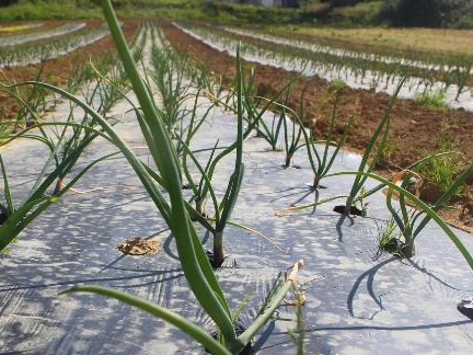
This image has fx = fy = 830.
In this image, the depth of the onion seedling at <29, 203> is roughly 40.5 inches.
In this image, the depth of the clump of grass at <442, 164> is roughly 74.1 inches.
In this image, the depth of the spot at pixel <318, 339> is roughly 40.5 inches.
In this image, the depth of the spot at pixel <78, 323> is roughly 41.4 inches.
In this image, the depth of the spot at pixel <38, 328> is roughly 41.1 inches.
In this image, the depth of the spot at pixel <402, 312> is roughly 43.1 inches.
